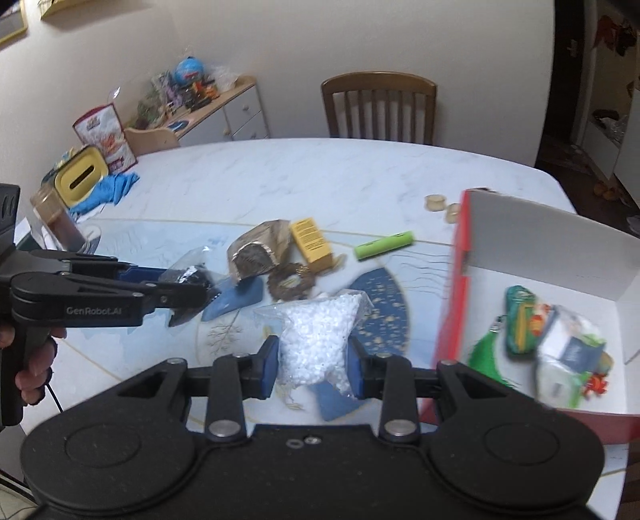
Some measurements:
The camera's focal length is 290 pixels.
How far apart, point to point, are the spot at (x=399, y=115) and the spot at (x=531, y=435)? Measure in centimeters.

126.4

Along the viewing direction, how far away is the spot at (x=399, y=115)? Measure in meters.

1.065

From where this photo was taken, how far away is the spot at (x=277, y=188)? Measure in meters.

0.520

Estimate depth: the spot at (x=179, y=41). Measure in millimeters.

1002

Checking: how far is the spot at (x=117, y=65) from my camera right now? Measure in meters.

0.749

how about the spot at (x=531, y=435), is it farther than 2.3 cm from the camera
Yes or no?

Yes

